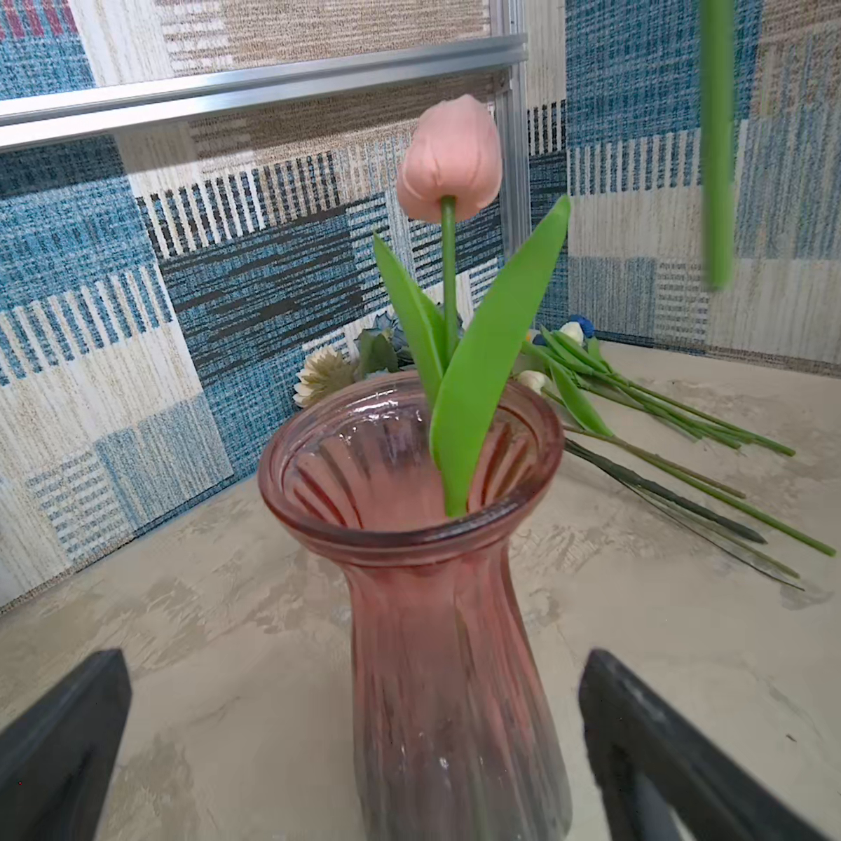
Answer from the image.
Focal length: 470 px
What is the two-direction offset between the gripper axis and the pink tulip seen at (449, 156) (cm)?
right by 3.2 centimetres; up by 8.7 centimetres
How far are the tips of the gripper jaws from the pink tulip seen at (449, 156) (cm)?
roughly 14.6 centimetres
